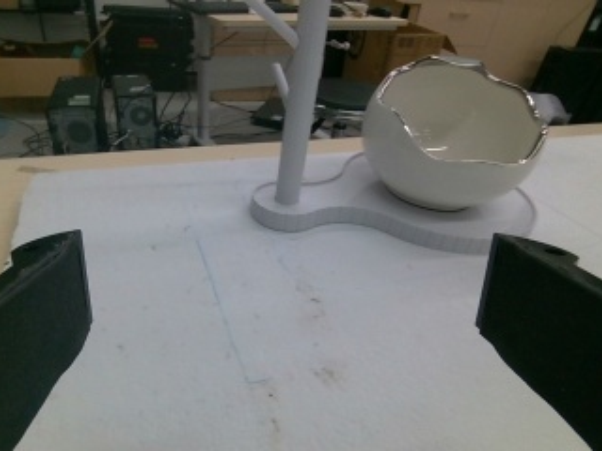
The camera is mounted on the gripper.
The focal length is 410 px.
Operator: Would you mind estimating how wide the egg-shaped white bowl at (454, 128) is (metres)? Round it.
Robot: 0.13 m
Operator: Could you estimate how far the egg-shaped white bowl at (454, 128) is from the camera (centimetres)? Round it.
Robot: 37 cm
